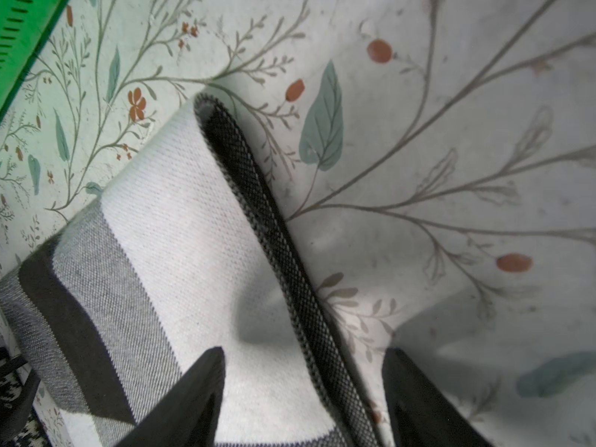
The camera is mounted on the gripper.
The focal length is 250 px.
The camera is separated from pixel <445, 169> by 81 millimeters.
The camera is separated from pixel <73, 282> by 164 millimeters.
The z-distance from the camera to pixel <35, 21> is 149 millimeters.
The distance from the camera to pixel <295, 221> comes out to 112 millimeters.
The estimated depth of pixel <162, 249> from the camera is 121 millimeters.
